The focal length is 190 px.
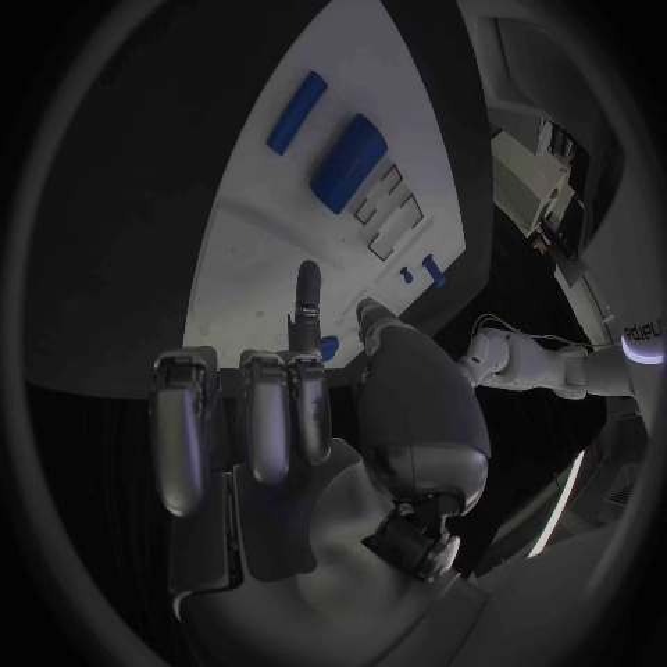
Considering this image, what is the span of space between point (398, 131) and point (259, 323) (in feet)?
0.758

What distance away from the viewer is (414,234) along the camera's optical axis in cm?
23.1

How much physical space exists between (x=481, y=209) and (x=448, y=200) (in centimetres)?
11.8

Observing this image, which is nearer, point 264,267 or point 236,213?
point 236,213

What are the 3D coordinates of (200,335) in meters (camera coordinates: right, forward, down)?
(-0.163, 0.206, 0.003)

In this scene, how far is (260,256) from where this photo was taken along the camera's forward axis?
6.46 inches

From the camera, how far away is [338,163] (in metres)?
0.115

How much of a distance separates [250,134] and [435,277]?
0.908 ft

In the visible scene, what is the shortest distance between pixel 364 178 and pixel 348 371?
45.8 centimetres

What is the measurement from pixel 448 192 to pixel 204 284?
1.002ft

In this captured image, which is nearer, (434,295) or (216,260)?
(216,260)

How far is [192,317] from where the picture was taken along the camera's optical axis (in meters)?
0.180

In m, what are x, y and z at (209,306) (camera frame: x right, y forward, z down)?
(-0.130, 0.178, -0.023)

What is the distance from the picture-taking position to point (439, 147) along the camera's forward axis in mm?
146

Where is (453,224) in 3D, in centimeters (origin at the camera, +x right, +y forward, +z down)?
(20.2, 24.5, -14.1)

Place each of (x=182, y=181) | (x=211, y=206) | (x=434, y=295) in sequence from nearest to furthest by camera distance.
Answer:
(x=182, y=181) → (x=211, y=206) → (x=434, y=295)

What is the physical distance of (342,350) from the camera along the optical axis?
1.361 feet

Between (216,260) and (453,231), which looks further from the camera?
(453,231)

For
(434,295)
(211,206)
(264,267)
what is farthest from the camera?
(434,295)

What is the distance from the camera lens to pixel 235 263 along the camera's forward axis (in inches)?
6.19

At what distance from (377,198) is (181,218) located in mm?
178

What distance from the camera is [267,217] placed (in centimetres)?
14.8

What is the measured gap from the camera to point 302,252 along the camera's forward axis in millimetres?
180
